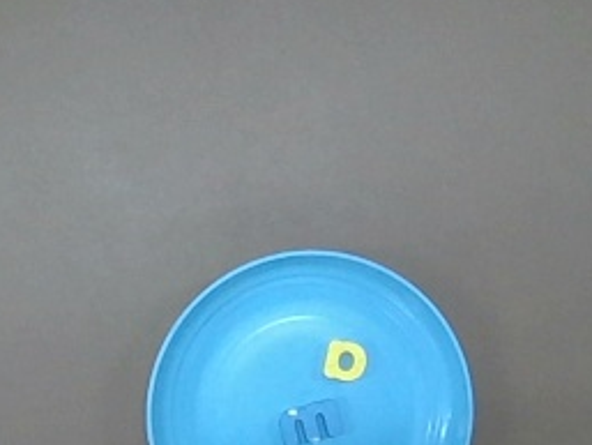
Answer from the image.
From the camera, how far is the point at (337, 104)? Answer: Roughly 57.4 cm.
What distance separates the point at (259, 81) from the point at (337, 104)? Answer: Roughly 5.0 cm.
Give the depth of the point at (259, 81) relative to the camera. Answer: Roughly 57.0 cm.
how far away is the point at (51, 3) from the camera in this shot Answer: Roughly 55.9 cm.
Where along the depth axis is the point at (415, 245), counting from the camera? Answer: Roughly 57.3 cm.
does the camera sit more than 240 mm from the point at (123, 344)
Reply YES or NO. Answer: YES.
